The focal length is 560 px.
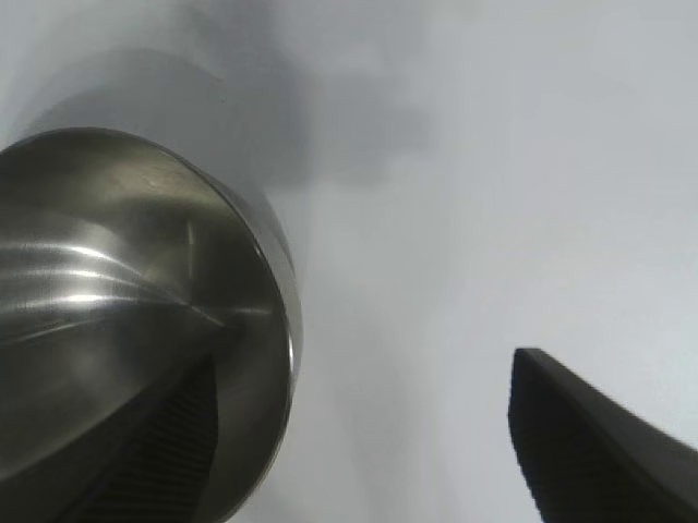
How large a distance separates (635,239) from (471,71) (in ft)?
0.411

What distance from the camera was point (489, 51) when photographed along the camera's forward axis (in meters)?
0.308

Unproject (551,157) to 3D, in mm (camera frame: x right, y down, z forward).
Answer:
(107, -50, 303)

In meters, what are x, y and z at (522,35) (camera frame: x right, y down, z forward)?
(0.092, -0.116, 0.304)

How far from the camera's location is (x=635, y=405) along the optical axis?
30.0cm

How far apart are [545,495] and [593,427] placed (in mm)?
26

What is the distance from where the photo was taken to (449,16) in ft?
1.020

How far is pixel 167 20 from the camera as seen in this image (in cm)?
34.1

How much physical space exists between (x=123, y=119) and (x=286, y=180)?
111mm

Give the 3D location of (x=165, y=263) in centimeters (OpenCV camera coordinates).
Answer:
(-11.2, 0.8, 33.6)

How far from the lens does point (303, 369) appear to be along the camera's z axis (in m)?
0.333

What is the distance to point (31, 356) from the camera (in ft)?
1.015

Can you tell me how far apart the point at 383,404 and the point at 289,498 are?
8.3 cm

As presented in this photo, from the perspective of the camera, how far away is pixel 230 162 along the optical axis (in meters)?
0.336

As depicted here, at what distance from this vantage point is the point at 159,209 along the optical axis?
329mm

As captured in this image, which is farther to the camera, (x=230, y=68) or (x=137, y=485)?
(x=230, y=68)

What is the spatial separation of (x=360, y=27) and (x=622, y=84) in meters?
0.144

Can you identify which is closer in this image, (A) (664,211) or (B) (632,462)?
(B) (632,462)

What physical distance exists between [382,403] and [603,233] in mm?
154

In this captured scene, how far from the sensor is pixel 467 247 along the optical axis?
0.313m
